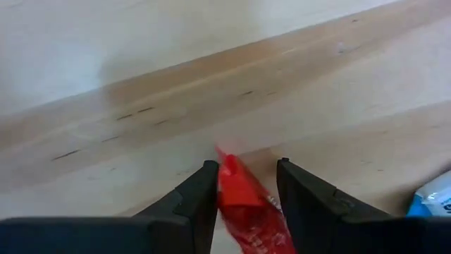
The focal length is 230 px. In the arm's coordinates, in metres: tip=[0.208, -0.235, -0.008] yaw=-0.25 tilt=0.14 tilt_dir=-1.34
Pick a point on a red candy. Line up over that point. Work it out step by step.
Red candy: pixel (246, 204)
Going straight down, the gripper lands at: (248, 169)
Gap right in the image ≈ -0.004 m
Gap up in the image ≈ -0.006 m
Image right, in the arm's axes = (cos(yaw), sin(yaw)) = (cos(-0.25), sin(-0.25)) = (0.969, -0.247)
Image up, in the arm's axes = (-sin(yaw), cos(yaw)) = (0.247, 0.969)
Move = gap right · image right + gap up · image up = -0.004 · (0.969, -0.247) + (-0.006) · (0.247, 0.969) = (-0.005, -0.005) m
Goal = tip + move = (0.208, -0.235) + (-0.005, -0.005) = (0.203, -0.240) m
Distance to move = √((-0.005)² + (-0.005)²) = 0.007 m
Lined up before the move (within 0.02 m)? 0.007 < 0.02, so yes
